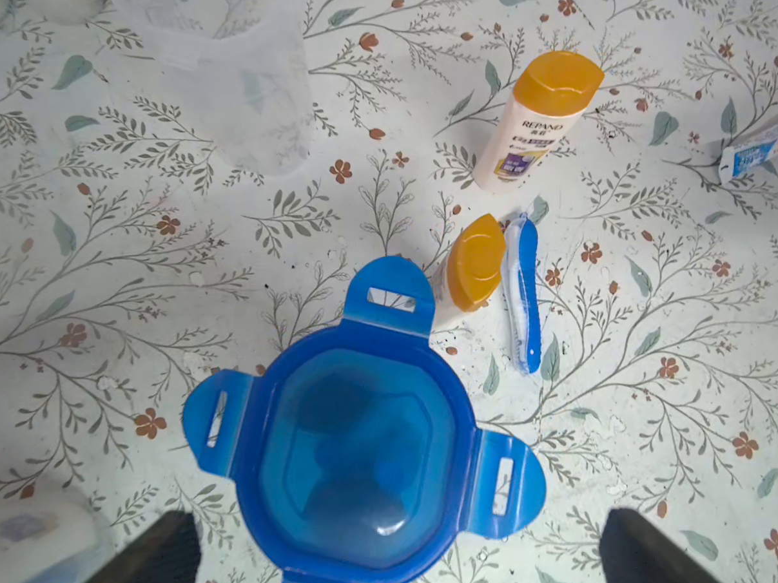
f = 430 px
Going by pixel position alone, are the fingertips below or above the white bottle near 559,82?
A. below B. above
A
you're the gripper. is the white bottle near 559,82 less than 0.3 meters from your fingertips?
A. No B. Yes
B
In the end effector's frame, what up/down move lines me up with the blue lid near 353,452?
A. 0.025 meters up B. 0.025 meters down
B
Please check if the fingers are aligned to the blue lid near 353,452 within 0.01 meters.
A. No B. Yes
A
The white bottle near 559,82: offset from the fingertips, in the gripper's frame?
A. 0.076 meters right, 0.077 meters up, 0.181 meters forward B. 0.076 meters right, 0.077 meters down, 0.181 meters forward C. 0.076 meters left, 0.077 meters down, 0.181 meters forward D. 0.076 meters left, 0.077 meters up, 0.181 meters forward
A
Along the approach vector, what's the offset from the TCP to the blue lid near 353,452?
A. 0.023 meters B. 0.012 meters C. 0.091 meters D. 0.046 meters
D
